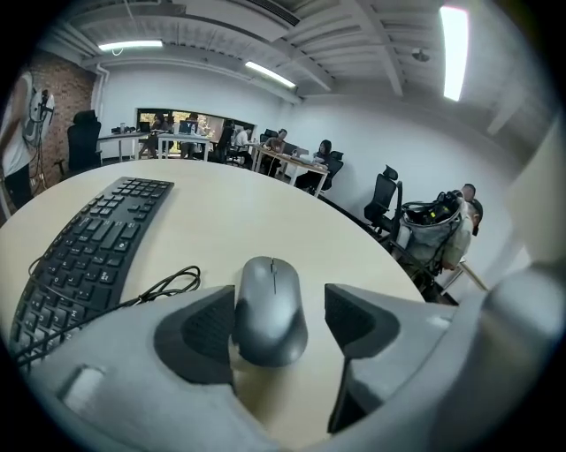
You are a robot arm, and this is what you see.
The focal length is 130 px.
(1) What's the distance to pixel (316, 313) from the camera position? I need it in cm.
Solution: 13 centimetres.
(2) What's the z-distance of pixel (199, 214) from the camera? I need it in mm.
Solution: 201 millimetres.
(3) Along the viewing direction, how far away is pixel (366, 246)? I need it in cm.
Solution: 28 centimetres.
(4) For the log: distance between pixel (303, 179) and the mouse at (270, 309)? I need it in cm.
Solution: 267 centimetres.
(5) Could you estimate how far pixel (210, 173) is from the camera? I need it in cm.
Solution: 38 centimetres.
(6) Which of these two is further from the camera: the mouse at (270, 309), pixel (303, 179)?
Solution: Pixel (303, 179).
